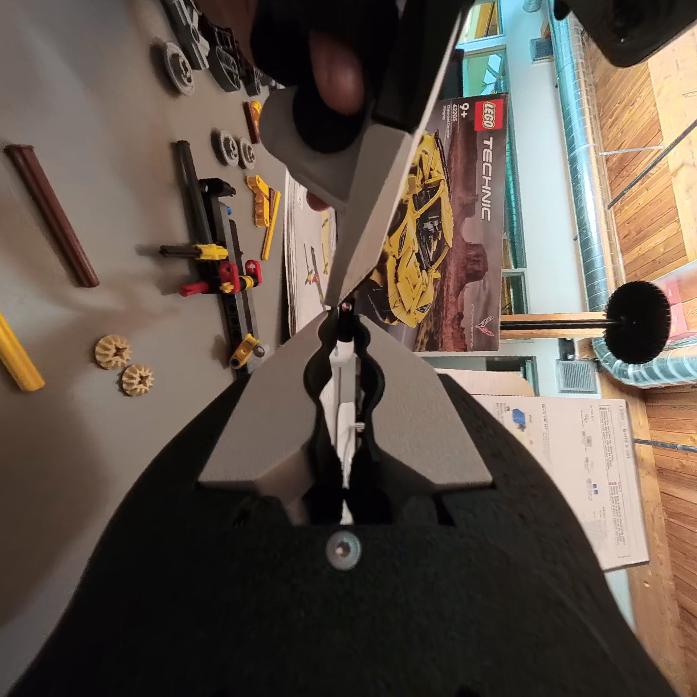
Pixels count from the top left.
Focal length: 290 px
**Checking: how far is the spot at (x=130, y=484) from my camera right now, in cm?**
around 11.5 cm

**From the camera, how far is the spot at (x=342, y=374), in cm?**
around 53.3 cm

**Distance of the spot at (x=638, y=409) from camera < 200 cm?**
nope

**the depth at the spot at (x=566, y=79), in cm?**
around 328.4 cm

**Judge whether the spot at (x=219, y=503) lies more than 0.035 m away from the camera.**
yep

